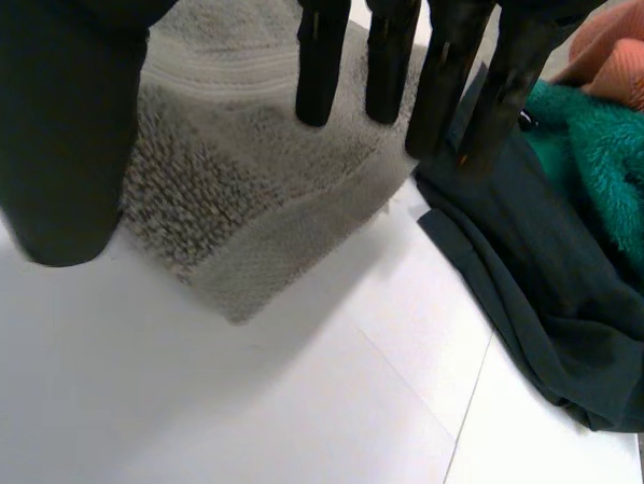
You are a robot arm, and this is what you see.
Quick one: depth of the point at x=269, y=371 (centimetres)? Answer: 14.0 centimetres.
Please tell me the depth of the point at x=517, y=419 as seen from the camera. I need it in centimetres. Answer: 20.5 centimetres.
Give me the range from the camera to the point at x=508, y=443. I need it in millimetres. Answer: 193 millimetres.
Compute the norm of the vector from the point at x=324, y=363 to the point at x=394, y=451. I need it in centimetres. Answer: 4.0 centimetres.
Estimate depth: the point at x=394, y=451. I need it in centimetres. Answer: 15.4 centimetres.
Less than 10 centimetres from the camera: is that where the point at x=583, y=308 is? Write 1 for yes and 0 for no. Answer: 0
